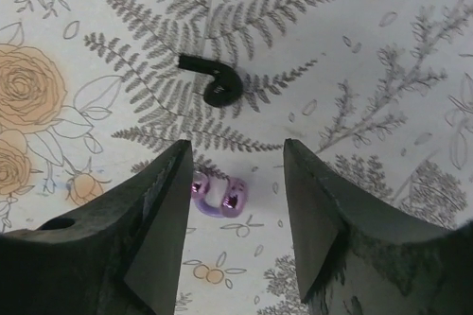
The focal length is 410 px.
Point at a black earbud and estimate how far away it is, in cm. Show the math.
Location: (222, 94)
Edges: (197, 56), (232, 102)
Size in the image = sqrt((232 - 197)^2 + (102 - 56)^2) = 58 px
True size ≈ 2.5 cm
Distance = focal length * true size / size in the image = 410 * 2.5 / 58 = 17.7 cm
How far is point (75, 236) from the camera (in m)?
0.063
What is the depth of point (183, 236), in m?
0.125
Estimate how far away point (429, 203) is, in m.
0.210
